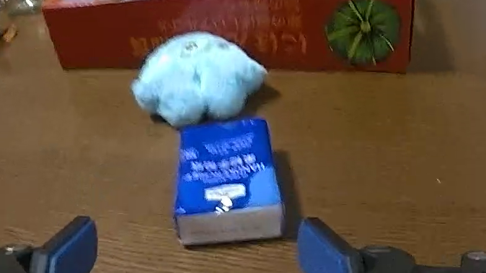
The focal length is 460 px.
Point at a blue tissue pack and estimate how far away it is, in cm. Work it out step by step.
Location: (227, 181)
Endpoints: (175, 188), (277, 176)
Size in the image = sqrt((277 - 175)**2 + (188 - 176)**2) = 103 px
Actual size ~ 5.3 cm
Depth = focal length * actual size / size in the image = 460 * 5.3 / 103 = 23.7 cm
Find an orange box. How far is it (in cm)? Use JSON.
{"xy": [234, 36], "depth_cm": 36.9}
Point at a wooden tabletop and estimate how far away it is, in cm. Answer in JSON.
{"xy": [476, 117], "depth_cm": 28.4}
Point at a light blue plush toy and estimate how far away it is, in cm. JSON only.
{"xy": [198, 82], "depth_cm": 32.6}
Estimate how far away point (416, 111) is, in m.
0.303
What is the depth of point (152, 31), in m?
0.390
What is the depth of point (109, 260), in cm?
23.7
